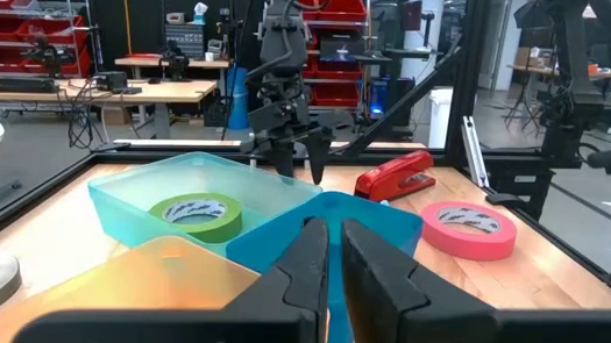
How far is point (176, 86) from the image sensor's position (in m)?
2.338

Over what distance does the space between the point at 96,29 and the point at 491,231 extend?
13.355 feet

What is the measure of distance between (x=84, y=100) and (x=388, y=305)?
220.8 centimetres

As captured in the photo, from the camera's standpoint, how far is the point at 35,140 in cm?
358.2

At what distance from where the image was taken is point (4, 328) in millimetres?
250

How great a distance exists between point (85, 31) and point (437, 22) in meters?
3.389

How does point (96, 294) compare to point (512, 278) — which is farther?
point (512, 278)

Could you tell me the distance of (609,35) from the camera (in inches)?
24.39

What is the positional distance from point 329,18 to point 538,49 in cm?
208.2

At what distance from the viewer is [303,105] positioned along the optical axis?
21.45 inches

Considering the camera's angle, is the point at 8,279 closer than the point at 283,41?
Yes

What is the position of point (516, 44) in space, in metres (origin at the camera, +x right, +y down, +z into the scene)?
(2.191, -1.319, 3.909)

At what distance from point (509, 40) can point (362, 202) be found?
425.7cm

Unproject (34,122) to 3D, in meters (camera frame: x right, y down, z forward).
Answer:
(-2.991, -0.539, 4.093)

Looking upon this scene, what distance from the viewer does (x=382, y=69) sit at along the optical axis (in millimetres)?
3805

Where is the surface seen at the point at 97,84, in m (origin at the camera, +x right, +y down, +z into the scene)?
(-1.143, -0.478, 2.045)

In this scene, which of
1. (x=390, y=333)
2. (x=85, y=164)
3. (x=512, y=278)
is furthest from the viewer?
(x=85, y=164)

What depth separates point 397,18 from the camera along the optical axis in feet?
12.672

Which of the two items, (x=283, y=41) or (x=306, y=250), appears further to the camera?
(x=283, y=41)

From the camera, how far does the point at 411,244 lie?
0.366m

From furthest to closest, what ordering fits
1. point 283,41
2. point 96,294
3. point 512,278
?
point 283,41 → point 512,278 → point 96,294

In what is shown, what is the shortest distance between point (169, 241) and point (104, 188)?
0.208m

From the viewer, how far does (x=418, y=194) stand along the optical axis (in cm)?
64.2
